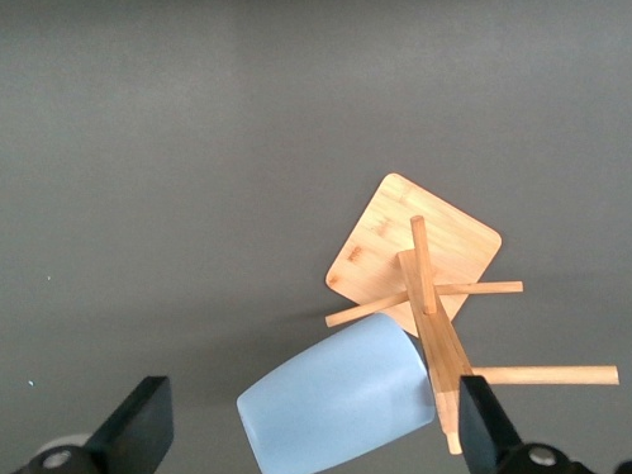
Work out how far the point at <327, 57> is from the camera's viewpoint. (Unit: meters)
0.557
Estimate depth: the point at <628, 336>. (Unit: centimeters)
58.8
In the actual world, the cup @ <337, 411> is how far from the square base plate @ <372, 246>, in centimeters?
32.7
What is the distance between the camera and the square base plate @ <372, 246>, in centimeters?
59.1
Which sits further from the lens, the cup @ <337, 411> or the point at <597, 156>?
point at <597, 156>
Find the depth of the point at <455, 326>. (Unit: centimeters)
60.7
